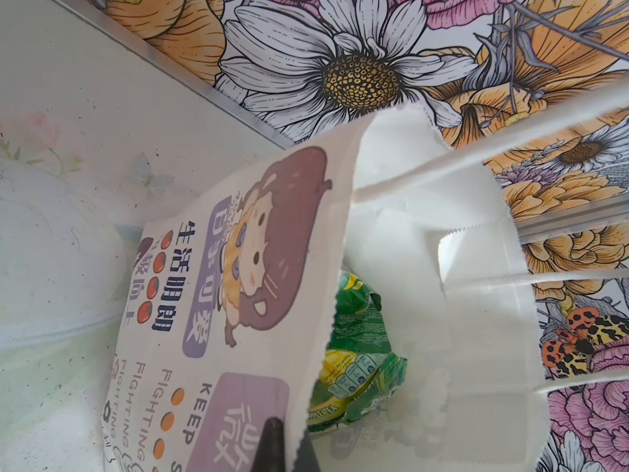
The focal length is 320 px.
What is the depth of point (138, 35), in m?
0.376
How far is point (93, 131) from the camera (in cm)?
30.2
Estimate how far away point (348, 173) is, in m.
0.096
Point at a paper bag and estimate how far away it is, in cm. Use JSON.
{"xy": [226, 325], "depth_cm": 13.1}
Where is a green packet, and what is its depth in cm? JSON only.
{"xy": [361, 375], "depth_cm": 22.0}
